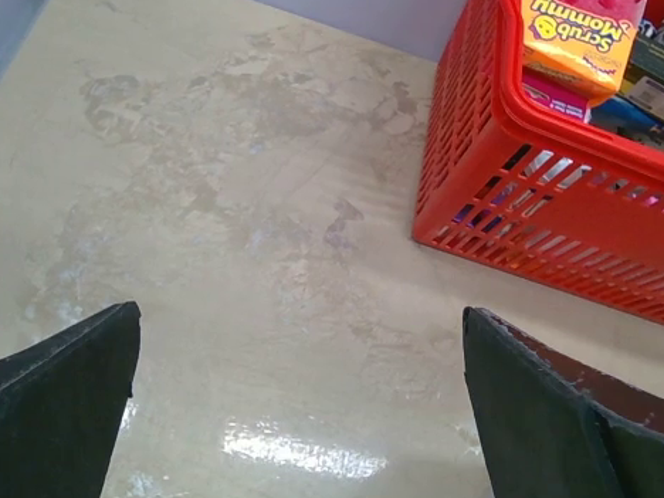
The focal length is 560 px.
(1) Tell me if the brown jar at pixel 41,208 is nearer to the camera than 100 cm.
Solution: The camera can't see the brown jar from here.
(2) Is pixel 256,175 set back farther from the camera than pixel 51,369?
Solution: yes
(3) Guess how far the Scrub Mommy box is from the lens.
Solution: about 44.9 cm
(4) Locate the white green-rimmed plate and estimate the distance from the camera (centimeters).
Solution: This image doesn't seem to have a white green-rimmed plate in it.
